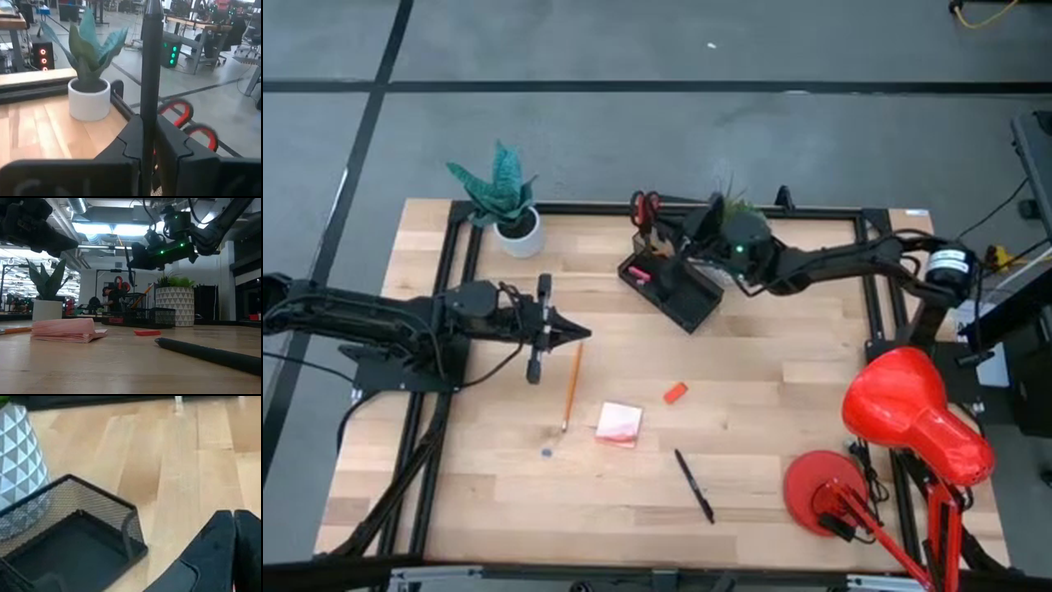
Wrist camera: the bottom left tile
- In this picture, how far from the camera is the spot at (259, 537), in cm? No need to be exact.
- 8 centimeters
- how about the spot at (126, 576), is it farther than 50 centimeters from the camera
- Nope
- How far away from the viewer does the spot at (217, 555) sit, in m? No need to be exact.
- 0.08 meters
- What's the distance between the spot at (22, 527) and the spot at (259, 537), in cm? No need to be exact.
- 36 centimeters
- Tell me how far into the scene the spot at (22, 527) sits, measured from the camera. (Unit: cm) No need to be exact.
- 42 centimeters
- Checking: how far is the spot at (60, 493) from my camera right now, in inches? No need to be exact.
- 16 inches
